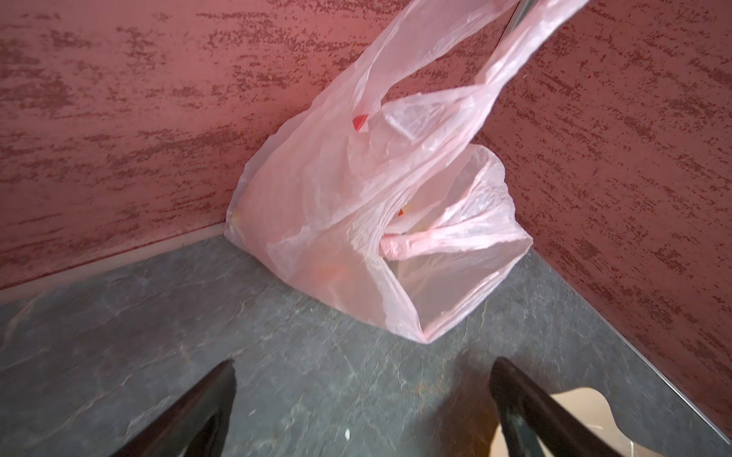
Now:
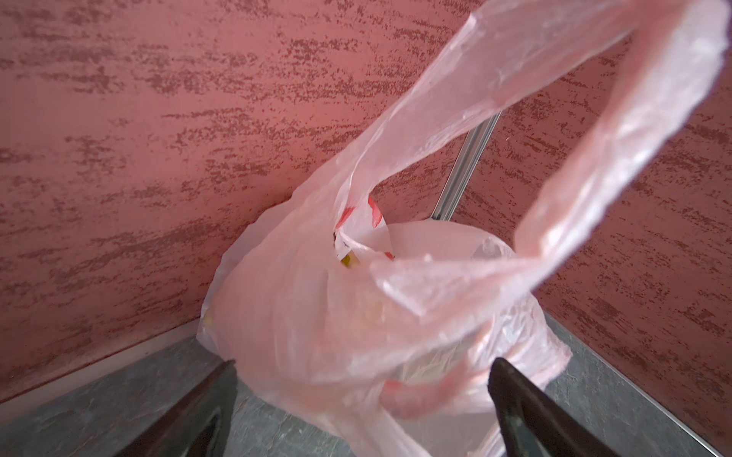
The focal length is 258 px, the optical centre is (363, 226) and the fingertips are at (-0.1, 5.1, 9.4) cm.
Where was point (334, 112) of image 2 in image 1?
[353, 28]
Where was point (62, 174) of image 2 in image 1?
[115, 64]
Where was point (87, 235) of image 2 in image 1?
[135, 127]
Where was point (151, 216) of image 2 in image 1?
[186, 116]
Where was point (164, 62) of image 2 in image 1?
out of view
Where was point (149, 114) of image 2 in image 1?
[186, 11]
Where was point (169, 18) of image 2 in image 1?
out of view
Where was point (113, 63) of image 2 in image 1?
out of view
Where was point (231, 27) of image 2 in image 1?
out of view
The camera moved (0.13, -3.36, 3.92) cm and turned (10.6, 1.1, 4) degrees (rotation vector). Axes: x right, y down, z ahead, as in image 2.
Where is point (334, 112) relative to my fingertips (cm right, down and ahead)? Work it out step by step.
Same point in image 1: (353, 28)
Lens distortion: small, but non-square pixels can throw off triangulation
Depth by eye: about 29.0 cm
Right of the camera: about -3.2 cm
Down from the camera: about -12.0 cm
Offset = (right, down, depth) - fingertips = (-3.2, -12.0, 29.0) - (-0.1, 5.1, 9.4) = (-3.1, -17.1, 19.6) cm
Between the fingers? no
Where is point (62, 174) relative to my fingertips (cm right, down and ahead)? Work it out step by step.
Same point in image 1: (115, 64)
Lens distortion: small
Without the rotation = (115, 64) rotated by (-10.6, -1.1, -4) degrees = (119, 138)
Parallax in x = 119 - 62 = 57 px
Pixels from centre = 119 - 363 = -244 px
Depth = (focal length * move right - pixels from centre * move ahead) / parallax = (258 * 0.13 - (-244) * 3.92) / 57 = (33.54 - (-956.48)) / 57 = 990.02 / 57 = 17.4 cm
Right of the camera: about -20.3 cm
Down from the camera: about -3.3 cm
Offset = (right, down, depth) - fingertips = (-20.3, -3.3, 17.4) - (-0.1, 5.1, 9.4) = (-20.2, -8.4, 8.0) cm
Between the fingers? no
